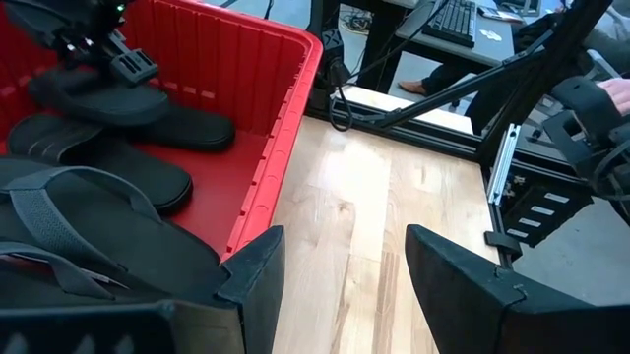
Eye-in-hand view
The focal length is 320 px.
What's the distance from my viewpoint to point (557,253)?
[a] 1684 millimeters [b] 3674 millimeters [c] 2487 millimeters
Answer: a
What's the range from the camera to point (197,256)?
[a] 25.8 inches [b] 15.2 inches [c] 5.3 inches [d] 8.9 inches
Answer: b
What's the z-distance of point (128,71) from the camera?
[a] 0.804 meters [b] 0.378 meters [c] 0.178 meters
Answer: b
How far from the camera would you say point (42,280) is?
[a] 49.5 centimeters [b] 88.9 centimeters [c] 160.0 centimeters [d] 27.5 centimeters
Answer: d
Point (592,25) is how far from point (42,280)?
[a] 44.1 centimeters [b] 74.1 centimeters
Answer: b
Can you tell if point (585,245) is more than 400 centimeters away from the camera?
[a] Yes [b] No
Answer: b
